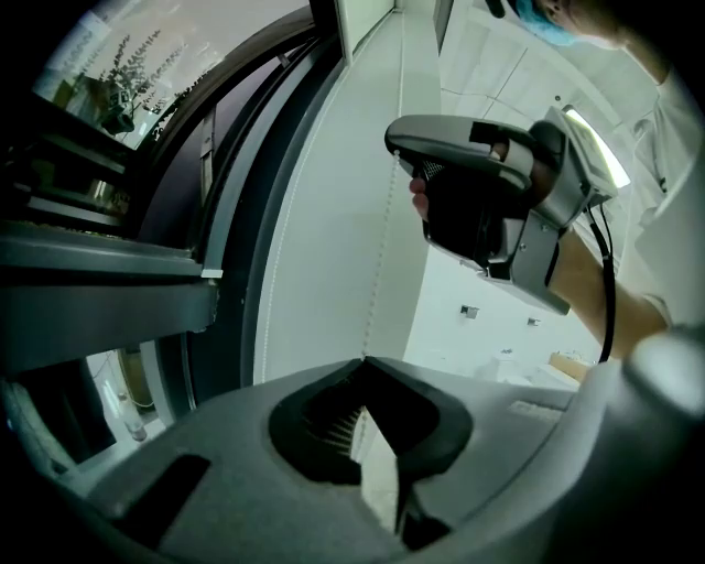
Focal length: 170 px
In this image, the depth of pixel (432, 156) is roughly 9.8 centimetres.
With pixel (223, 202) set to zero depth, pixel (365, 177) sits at 6.3 centimetres.
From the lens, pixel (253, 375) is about 23.2 centimetres away.
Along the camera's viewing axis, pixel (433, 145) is 8.7 centimetres out.
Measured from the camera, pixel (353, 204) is 22.5 centimetres away.
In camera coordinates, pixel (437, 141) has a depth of 8.5 centimetres.
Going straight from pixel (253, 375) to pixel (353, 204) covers 31.6 centimetres.
